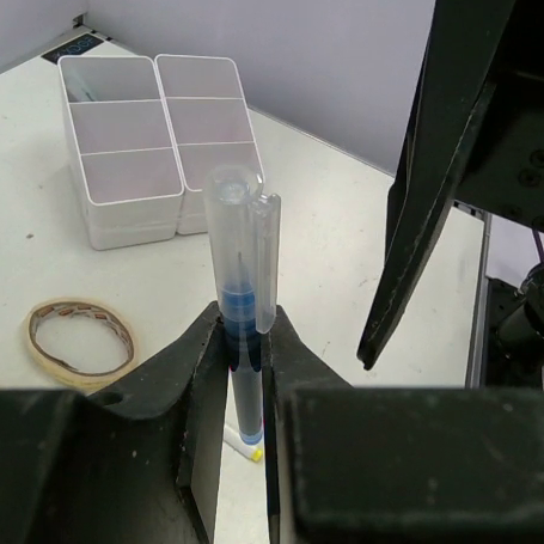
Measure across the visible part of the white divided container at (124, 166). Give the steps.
Actual size ≈ 19.4 cm
Edge pixels: (109, 57), (138, 242)
Size in the image = √((138 - 109)² + (242 - 57)²) = 187 px
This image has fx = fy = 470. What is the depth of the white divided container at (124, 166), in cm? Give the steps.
Depth = focal length × actual size / size in the image = 470 × 19.4 / 187 = 48.8 cm
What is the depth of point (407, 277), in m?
0.119
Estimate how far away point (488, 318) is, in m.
0.567
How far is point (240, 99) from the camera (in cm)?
53.4
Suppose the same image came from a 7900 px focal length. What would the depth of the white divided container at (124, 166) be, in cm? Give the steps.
Depth = focal length × actual size / size in the image = 7900 × 19.4 / 187 = 819.6 cm
